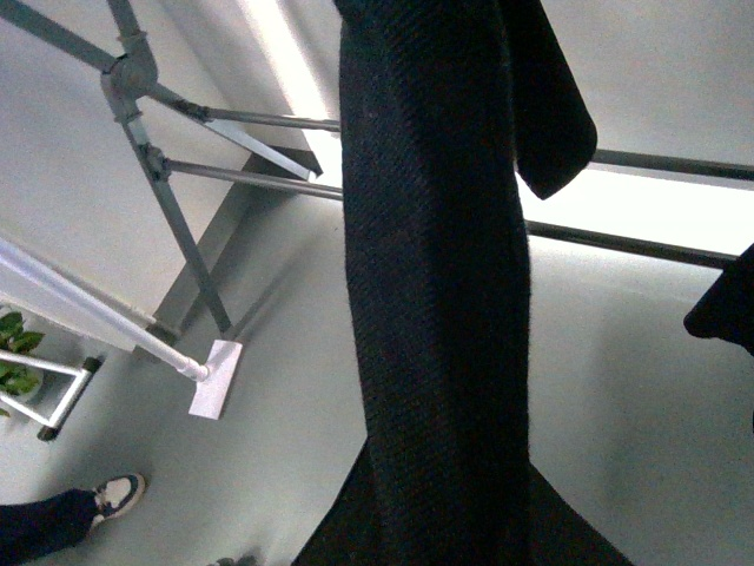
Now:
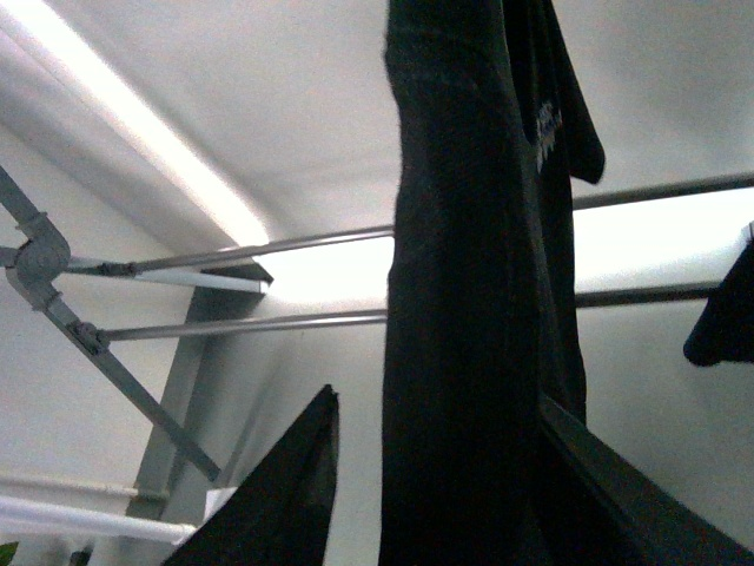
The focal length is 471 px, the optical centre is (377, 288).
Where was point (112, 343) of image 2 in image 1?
[173, 174]
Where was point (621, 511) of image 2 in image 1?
on the gripper
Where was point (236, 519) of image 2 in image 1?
on the gripper
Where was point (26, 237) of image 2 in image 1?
[124, 50]
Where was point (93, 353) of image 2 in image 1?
[155, 179]
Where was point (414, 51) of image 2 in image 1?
moved
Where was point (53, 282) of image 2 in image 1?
[137, 101]
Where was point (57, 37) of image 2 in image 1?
out of view
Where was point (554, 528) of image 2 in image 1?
on the gripper
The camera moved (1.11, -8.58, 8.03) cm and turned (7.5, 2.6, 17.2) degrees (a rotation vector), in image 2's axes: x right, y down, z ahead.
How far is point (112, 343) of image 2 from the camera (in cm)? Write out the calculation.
Same point in image 1: (173, 174)
Lens distortion: small
With the camera's turn undone = (173, 174) rotated by (-7.5, -2.6, -17.2) degrees = (135, 303)
Disparity in y = 303 - 343 = -40 px
Pixels from centre = 303 - 288 = 15 px
Depth = (focal length × move down - pixels from centre × move ahead) / disparity = (471 × (-8.58) - 15 × 8.03) / (-40) = (-4041.18 - 120.45) / (-40) = -4161.63 / (-40) = 104.0 cm
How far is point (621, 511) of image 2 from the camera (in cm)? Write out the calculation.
Same point in image 1: it moves with the camera, so can't triangulate
Estimated depth ≈ 6.4 cm
